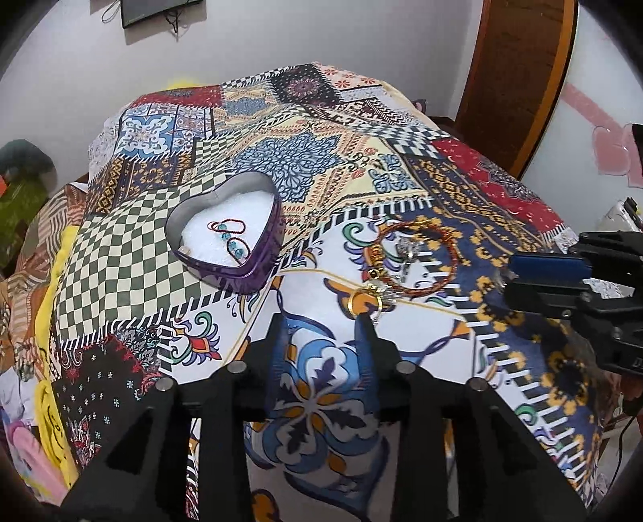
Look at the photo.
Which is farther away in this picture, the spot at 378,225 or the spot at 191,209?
Probably the spot at 191,209.
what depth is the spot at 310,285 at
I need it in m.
Looks like 0.146 m.
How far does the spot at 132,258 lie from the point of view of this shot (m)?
It's roughly 0.190 m from the lens.
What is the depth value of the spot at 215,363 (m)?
Approximately 0.142 m.
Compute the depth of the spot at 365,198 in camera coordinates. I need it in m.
0.188 m from the camera.
